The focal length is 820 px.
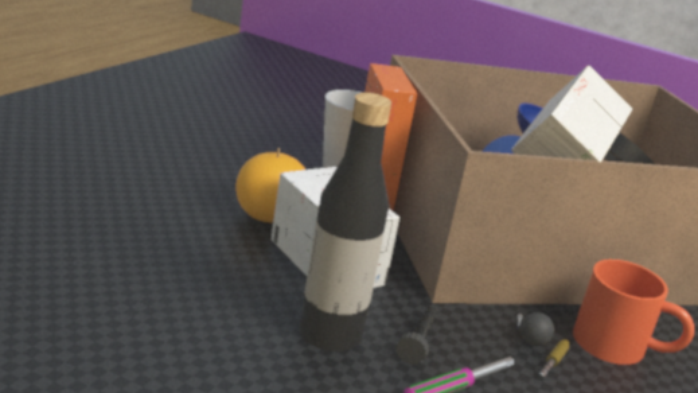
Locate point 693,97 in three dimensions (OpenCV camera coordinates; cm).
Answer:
(55.8, -16.1, 127.7)

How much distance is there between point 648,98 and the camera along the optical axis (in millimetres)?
1124

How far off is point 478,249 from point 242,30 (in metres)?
0.954

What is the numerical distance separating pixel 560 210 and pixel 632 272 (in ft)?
0.331

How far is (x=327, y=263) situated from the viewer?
0.707 metres

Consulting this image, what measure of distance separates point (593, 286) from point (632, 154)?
22.6cm

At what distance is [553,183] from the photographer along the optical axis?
80.1 cm

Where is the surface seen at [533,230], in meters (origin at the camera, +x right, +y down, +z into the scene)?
(0.189, 0.035, 0.823)

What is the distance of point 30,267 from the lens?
0.792 meters

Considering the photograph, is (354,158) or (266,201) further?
(266,201)

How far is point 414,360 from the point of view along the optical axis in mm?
736

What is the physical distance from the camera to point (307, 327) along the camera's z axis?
74.4cm

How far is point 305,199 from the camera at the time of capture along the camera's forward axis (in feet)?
2.728

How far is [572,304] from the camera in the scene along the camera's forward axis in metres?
0.877

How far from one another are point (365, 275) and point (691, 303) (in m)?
0.438
